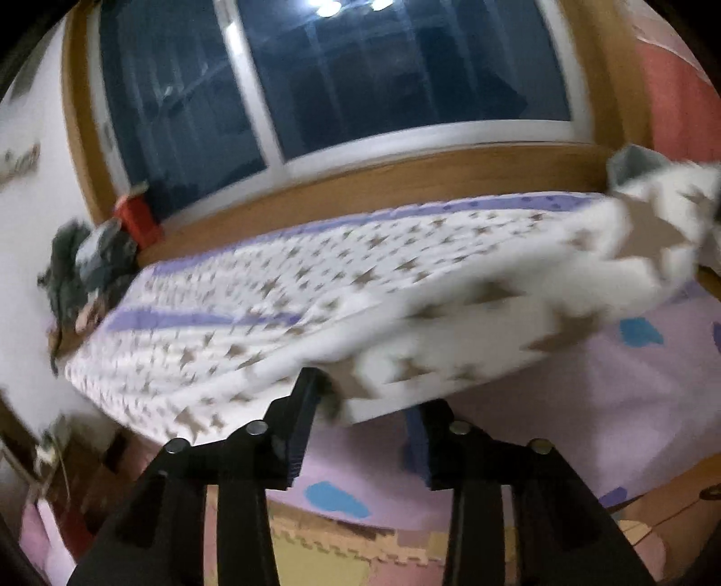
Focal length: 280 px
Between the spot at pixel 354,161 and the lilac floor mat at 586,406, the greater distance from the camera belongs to the spot at pixel 354,161.
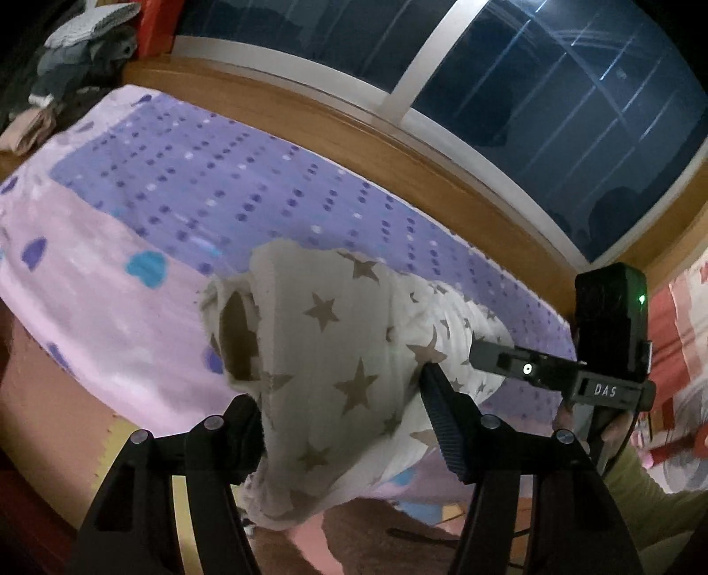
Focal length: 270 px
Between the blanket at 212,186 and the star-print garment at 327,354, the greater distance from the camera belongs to the blanket.
